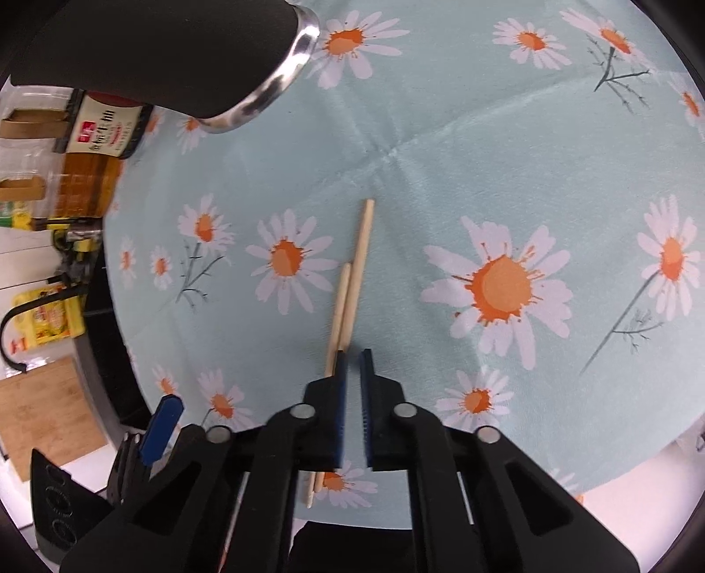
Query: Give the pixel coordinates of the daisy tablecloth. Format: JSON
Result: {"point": [441, 176]}
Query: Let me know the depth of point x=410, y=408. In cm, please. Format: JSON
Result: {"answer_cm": 7.8}
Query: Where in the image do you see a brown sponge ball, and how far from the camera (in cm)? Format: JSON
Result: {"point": null, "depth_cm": null}
